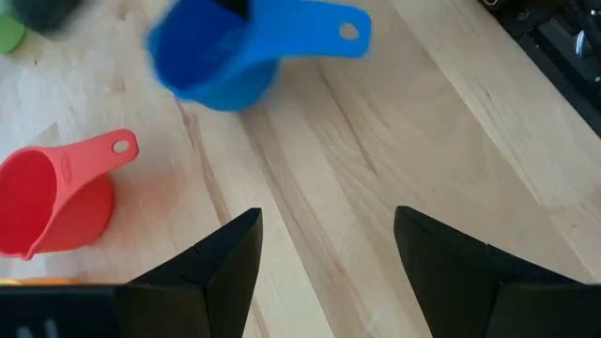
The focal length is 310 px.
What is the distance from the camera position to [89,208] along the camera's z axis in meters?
0.240

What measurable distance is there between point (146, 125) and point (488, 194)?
0.897ft

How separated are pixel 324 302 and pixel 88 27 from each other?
37.3 centimetres

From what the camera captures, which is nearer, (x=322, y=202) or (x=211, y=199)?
(x=322, y=202)

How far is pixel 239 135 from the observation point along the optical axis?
0.784ft

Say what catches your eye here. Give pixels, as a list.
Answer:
- bright blue cup (230, 52)

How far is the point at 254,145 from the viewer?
0.763ft

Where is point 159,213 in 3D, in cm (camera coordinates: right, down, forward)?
(-11.9, 3.4, 25.0)

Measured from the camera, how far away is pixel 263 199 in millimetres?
222

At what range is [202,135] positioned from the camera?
0.251m

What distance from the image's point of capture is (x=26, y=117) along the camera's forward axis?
33.4cm

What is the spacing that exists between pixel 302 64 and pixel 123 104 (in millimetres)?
181

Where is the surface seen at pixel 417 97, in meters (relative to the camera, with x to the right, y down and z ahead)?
(0.075, -0.049, 0.200)

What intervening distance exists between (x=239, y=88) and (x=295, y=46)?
44 millimetres

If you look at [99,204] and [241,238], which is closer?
[241,238]

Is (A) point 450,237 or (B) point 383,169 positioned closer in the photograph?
(A) point 450,237

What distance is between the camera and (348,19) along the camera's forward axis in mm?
160

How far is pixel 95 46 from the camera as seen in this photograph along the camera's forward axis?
0.320 meters
